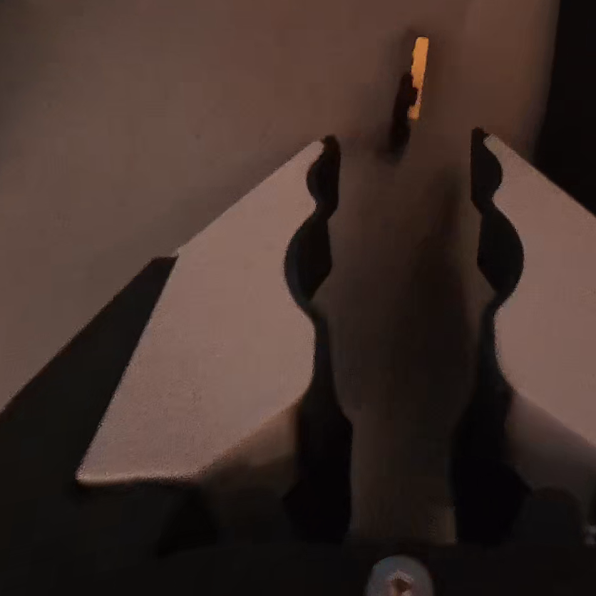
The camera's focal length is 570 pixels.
<question>When you look at this picture and think about how far things are from the camera, which would you say is nearer, the point at <497, 40> or the point at <32, 461>?</question>
<answer>the point at <32, 461></answer>
<question>Depth reading at the point at <554, 167>?</question>
<answer>14.4 cm</answer>
<question>How far does the point at <562, 164> lie from the point of view of this shot?</question>
<answer>14.1 cm</answer>
<question>Measure the straight-line distance from the point at <458, 188> to the point at <554, 167>.</question>
<answer>2.7 cm</answer>
<question>How far apart are the point at <497, 40> and the point at <3, 342> in real space, point to point?</question>
<answer>15.4 cm</answer>
<question>Range to the point at <377, 453>?</question>
<answer>14.9 cm</answer>
<question>Is the point at <458, 188> out past 7.3 cm from the camera?</question>
<answer>yes</answer>
<question>Depth estimate for the point at <3, 342>, please.</question>
<answer>15.5 cm</answer>
